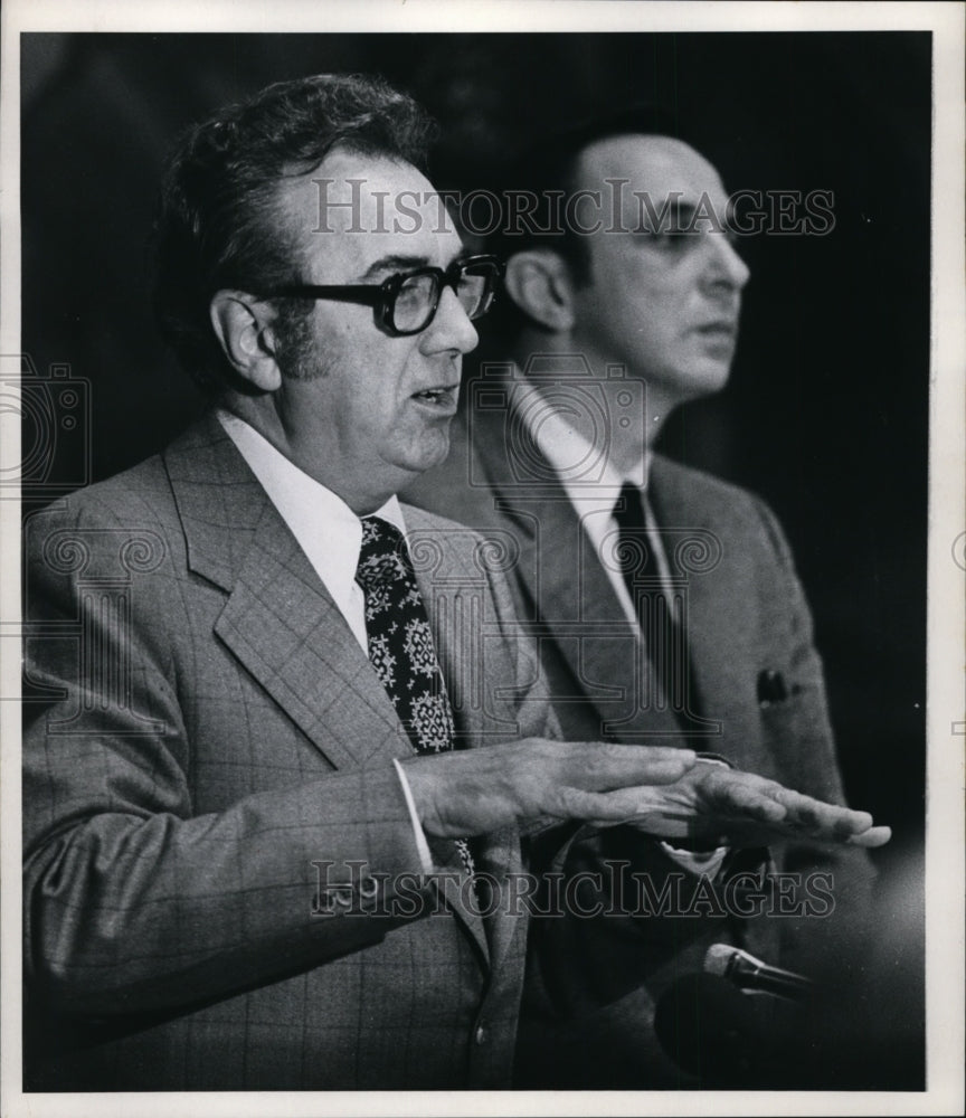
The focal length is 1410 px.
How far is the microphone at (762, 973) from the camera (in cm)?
341.2
